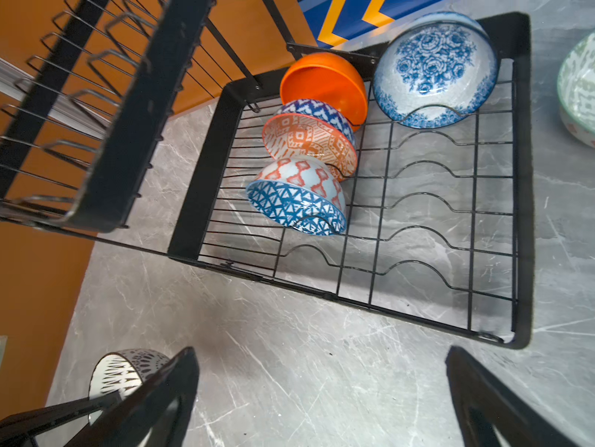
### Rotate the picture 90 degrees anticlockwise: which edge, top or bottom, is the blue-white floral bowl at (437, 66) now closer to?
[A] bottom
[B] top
[B] top

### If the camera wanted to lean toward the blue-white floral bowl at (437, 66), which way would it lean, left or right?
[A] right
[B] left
[A] right

